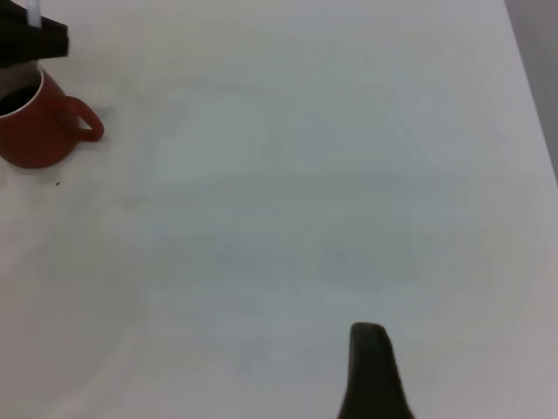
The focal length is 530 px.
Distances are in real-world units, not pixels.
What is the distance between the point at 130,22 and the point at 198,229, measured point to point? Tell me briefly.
Just about 12.4 inches.
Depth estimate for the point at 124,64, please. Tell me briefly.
It's about 25.3 inches away.
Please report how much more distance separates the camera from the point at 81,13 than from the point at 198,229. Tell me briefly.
Estimated 6.1 inches.
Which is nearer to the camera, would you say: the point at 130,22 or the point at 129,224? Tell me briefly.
The point at 129,224 is nearer.
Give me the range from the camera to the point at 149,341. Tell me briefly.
Around 18.9 inches.
